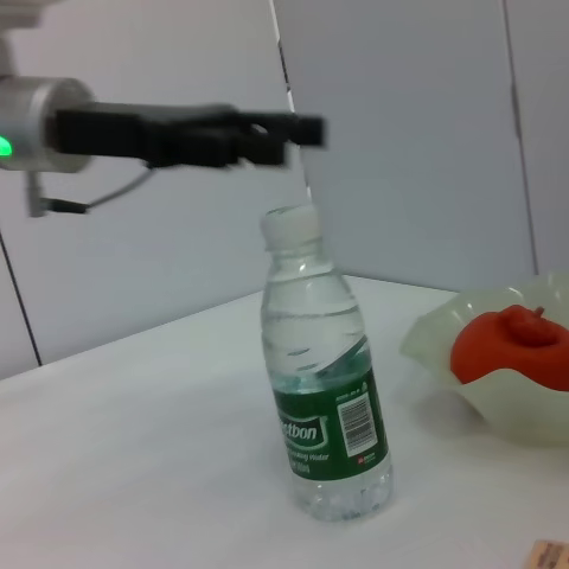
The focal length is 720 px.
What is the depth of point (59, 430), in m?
0.632
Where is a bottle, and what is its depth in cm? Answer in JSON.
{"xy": [318, 358], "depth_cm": 38.3}
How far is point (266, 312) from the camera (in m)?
0.399
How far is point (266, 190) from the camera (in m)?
0.985
